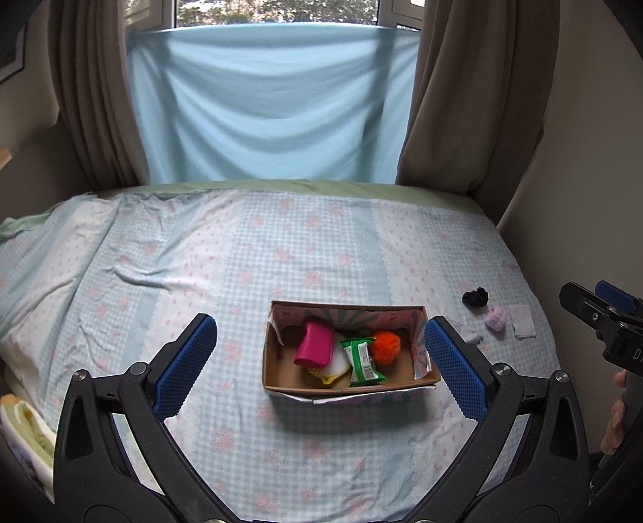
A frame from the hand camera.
> how far away is point (x=232, y=337) from the camera in this shot
[m] Format: JSON
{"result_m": 0.497}
> how far away is point (x=388, y=363) from the camera in this shot
[m] Format: JSON
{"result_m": 0.454}
> how far away is point (x=520, y=356) from the camera in this shot
[m] Format: JSON
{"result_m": 0.461}
> how far away is point (x=337, y=375) from the camera in this shot
[m] Format: JSON
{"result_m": 0.449}
> how far away is point (x=310, y=344) from the camera in this shot
[m] Format: JSON
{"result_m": 0.436}
